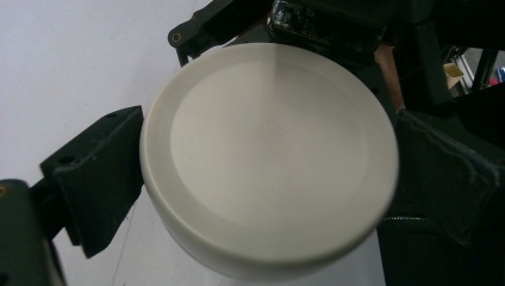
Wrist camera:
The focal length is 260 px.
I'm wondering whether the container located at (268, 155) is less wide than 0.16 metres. Yep
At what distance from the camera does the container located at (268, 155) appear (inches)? 3.0
